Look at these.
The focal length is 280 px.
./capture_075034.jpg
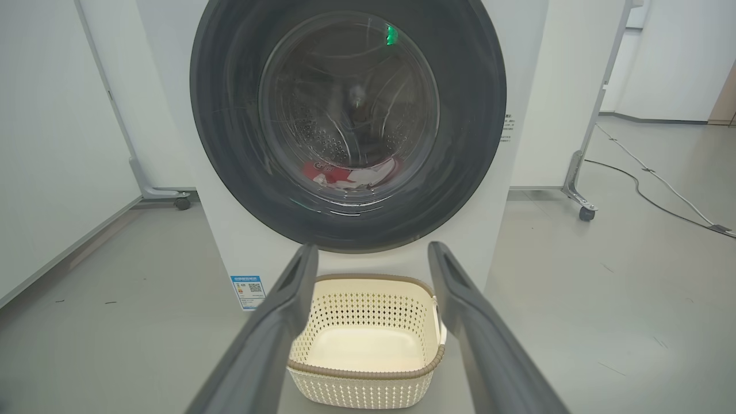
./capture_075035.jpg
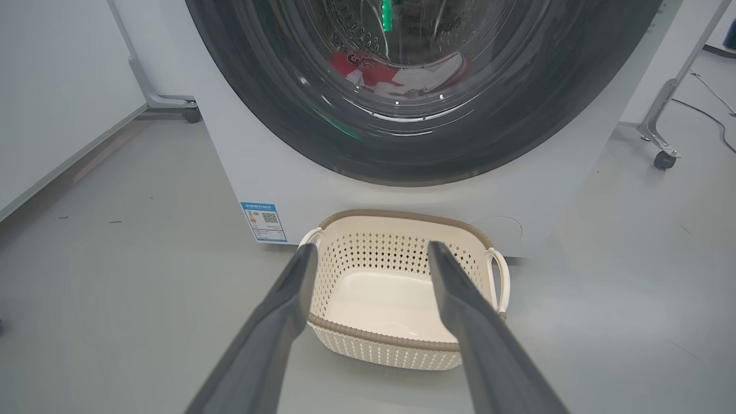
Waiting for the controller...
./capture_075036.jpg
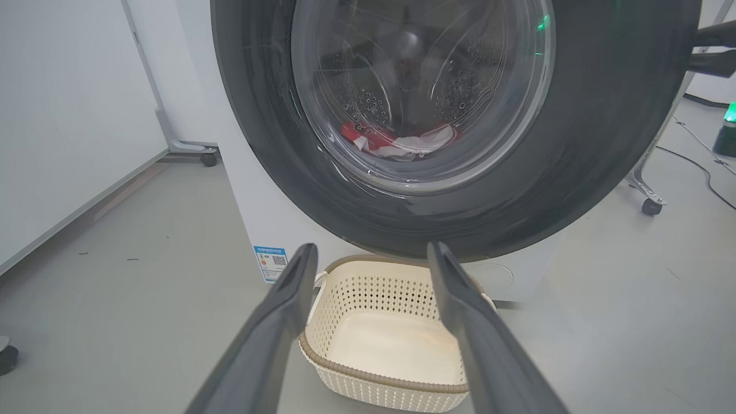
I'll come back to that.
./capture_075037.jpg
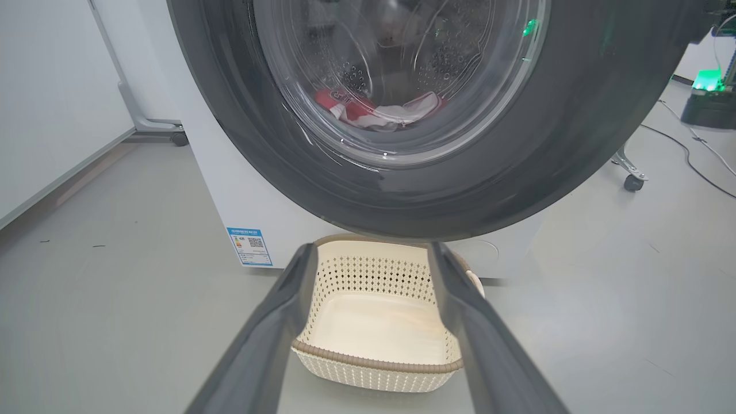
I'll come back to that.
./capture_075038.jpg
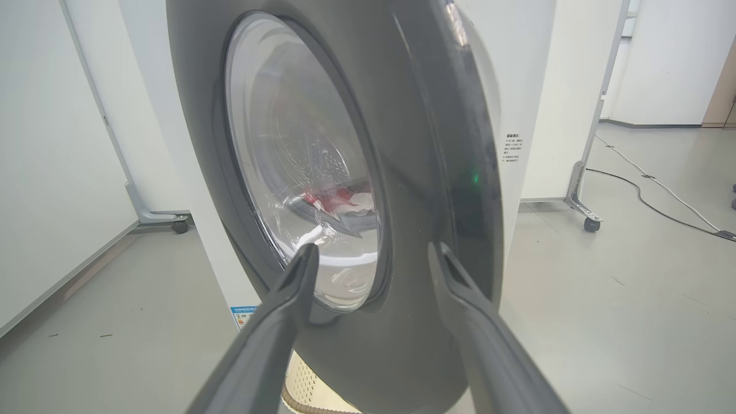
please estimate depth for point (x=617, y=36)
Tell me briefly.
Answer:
I'd estimate 79.3 centimeters.
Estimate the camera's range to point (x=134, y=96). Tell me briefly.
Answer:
88.0 centimeters, roughly.
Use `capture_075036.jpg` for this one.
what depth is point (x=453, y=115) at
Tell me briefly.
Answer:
37.8 centimeters from the camera.
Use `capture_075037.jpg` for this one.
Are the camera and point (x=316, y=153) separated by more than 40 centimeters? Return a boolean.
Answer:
False
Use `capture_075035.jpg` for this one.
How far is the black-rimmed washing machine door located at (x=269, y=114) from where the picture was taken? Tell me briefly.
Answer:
Roughly 29.6 centimeters.
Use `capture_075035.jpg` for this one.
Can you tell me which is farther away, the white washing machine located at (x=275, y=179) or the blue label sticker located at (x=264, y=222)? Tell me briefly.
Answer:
Probably the blue label sticker.
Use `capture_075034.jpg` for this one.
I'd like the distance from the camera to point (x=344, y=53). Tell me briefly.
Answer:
Somewhere near 39.4 centimeters.
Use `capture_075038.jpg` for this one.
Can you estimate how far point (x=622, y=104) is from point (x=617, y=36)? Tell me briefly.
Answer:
Close to 223.1 centimeters.
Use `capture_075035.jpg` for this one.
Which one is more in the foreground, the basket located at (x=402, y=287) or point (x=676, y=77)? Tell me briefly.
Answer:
Closer: the basket located at (x=402, y=287)
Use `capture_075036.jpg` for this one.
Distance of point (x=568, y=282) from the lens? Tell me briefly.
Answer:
I'd say 73.5 centimeters.
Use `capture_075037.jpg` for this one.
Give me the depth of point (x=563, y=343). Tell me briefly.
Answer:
54.9 centimeters from the camera.
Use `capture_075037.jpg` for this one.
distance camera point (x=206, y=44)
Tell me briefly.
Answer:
25.1 centimeters, roughly.
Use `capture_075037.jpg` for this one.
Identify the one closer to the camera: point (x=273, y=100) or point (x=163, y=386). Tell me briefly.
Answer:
Point (x=273, y=100) is closer.
